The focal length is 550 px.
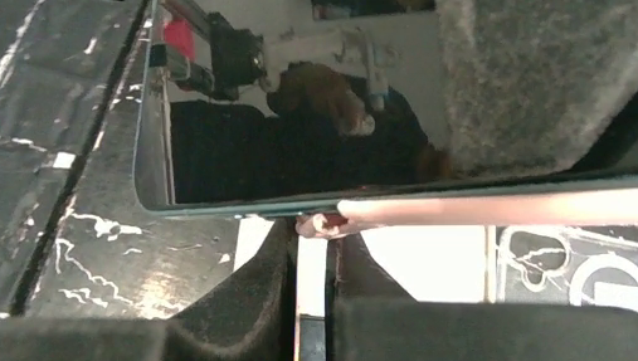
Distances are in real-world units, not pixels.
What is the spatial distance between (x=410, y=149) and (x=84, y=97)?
328 millimetres

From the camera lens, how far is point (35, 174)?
1.091ft

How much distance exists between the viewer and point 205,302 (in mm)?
88

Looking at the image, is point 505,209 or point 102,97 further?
point 102,97

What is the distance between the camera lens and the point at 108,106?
34.7cm

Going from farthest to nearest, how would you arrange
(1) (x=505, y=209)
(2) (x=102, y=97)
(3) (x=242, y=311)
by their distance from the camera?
1. (2) (x=102, y=97)
2. (3) (x=242, y=311)
3. (1) (x=505, y=209)

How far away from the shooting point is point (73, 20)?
363 mm

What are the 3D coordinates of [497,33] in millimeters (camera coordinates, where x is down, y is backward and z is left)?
(-14, -51, -17)

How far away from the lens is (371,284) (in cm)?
9.3

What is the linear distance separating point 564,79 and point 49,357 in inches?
1.76

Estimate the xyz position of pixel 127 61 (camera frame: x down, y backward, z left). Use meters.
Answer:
(-0.078, -0.357, 0.123)

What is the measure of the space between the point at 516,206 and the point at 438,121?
1.4 centimetres

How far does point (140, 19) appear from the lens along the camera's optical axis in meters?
0.369

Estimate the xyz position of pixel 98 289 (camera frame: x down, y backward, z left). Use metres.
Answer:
(0.062, -0.316, 0.124)

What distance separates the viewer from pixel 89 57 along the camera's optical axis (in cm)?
35.6

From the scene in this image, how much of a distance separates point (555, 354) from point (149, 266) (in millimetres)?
311

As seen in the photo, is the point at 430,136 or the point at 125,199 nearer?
the point at 430,136

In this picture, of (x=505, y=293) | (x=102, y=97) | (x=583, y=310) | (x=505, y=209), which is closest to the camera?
(x=583, y=310)

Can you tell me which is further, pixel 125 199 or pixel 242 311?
pixel 125 199

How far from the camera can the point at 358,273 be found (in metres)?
0.098

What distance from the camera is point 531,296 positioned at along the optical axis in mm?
324

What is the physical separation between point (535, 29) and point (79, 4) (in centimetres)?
38.0

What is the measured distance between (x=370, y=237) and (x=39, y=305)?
0.624 feet
